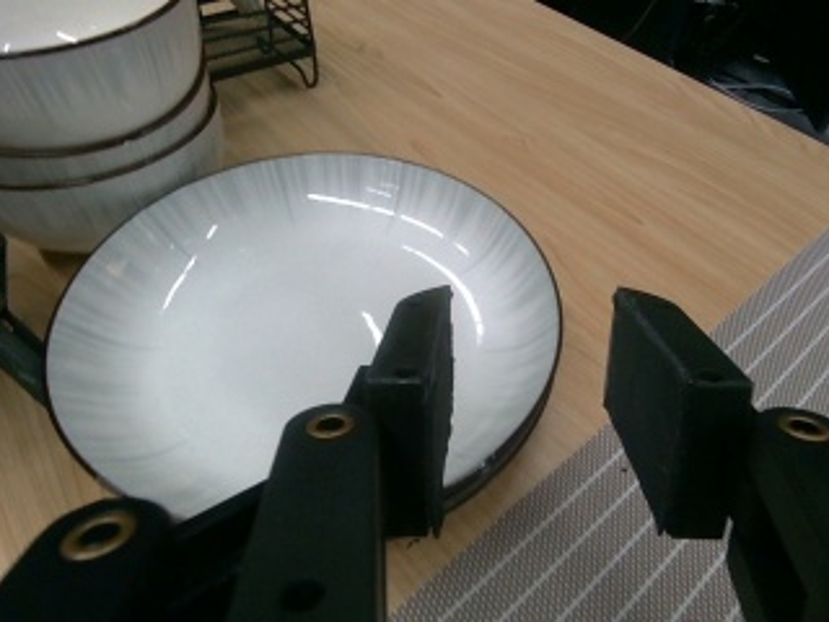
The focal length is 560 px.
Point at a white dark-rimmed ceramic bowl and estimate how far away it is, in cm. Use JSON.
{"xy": [55, 71], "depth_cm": 18.0}
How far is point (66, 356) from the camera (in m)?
0.187
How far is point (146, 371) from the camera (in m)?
0.212
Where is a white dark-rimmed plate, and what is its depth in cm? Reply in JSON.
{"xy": [234, 294], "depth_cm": 24.5}
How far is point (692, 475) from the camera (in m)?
0.077
